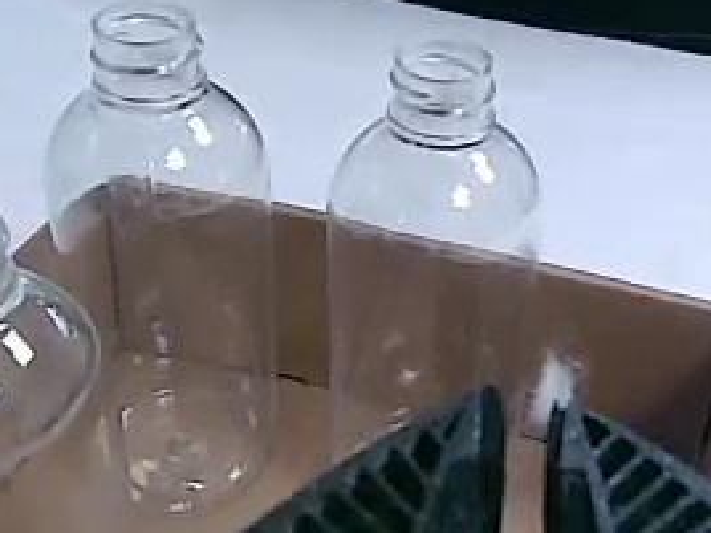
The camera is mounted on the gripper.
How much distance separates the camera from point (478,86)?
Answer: 22.3 cm
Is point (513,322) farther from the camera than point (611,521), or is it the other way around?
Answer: Point (513,322)
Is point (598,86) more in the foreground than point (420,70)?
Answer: No
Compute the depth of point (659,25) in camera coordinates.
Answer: 70.4 cm
